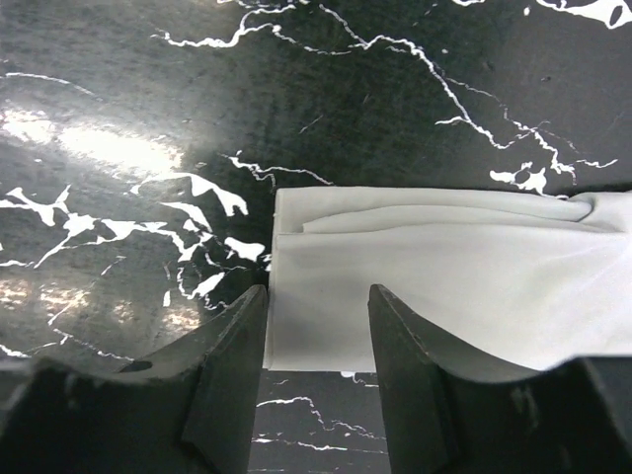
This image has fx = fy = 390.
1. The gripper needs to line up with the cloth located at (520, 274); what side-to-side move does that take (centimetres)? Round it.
8 centimetres right
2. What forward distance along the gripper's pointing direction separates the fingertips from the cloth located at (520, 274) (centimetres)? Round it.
1 centimetre
